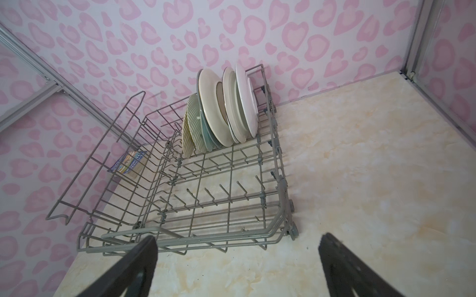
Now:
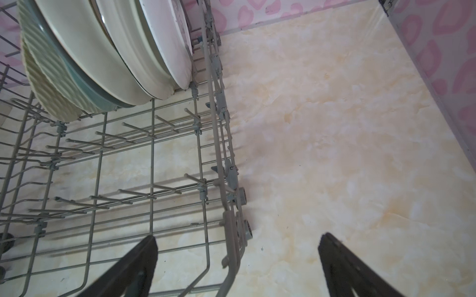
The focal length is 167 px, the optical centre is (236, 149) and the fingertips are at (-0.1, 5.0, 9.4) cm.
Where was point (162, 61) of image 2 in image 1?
[245, 122]
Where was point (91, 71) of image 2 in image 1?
[212, 127]
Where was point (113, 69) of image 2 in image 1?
[220, 127]
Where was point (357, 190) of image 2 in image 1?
[390, 208]
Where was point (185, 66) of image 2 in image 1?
[255, 125]
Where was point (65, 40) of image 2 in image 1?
[206, 114]
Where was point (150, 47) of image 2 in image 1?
[240, 116]
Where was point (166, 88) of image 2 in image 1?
[243, 137]
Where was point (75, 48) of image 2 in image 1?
[209, 117]
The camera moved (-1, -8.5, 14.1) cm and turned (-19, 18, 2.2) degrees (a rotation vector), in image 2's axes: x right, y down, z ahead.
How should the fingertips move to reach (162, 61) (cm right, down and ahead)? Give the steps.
Same point in image 1: (245, 122)
Lens distortion: small
Corrected for the turn = (245, 122) rotated by (19, -18, -2.2) degrees = (186, 57)
Shift in x = 186 - 162 = 24 px
Pixels from centre = 186 - 236 = -50 px
Depth = (focal length · move right - pixels from centre · move ahead) / shift = (167 · (-1) - (-50) · 14.1) / 24 = (-167 - (-705)) / 24 = 538 / 24 = 22.4 cm
Right of the camera ≈ -10.0 cm
Down from the camera ≈ -11.1 cm
From the fingertips = (right, down, depth) - fingertips = (-10.0, -11.1, 22.4) - (-0.1, 5.0, 9.4) = (-9.9, -16.1, 13.0) cm
If I closed now, would that point be between the fingertips? no
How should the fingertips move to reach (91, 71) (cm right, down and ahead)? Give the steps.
Same point in image 1: (212, 127)
Lens distortion: small
Corrected for the turn = (212, 127) rotated by (19, -18, -2.2) degrees = (145, 61)
Shift in x = 145 - 91 = 54 px
Pixels from centre = 145 - 236 = -91 px
Depth = (focal length · move right - pixels from centre · move ahead) / shift = (167 · (-1) - (-91) · 14.1) / 54 = (-167 - (-1283.1)) / 54 = 1116.1 / 54 = 20.7 cm
Right of the camera ≈ -18.2 cm
Down from the camera ≈ -9.1 cm
From the fingertips = (right, down, depth) - fingertips = (-18.2, -9.1, 20.7) - (-0.1, 5.0, 9.4) = (-18.1, -14.1, 11.3) cm
If I closed now, would that point be between the fingertips? no
